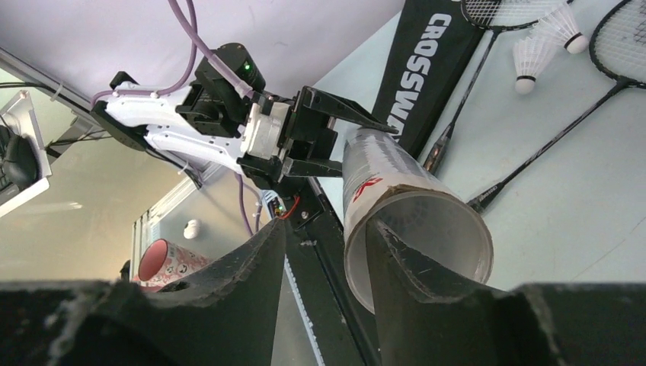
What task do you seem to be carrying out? I seem to be handling a clear tube, probably to pack or unpack badminton gear.
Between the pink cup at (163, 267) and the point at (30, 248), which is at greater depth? point at (30, 248)
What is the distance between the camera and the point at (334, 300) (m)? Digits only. 0.526
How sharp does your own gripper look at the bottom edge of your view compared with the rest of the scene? The gripper at the bottom edge looks blurrier than most of the scene.
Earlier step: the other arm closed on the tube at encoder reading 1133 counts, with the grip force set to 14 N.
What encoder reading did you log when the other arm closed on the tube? 1133 counts
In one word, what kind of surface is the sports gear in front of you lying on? Table
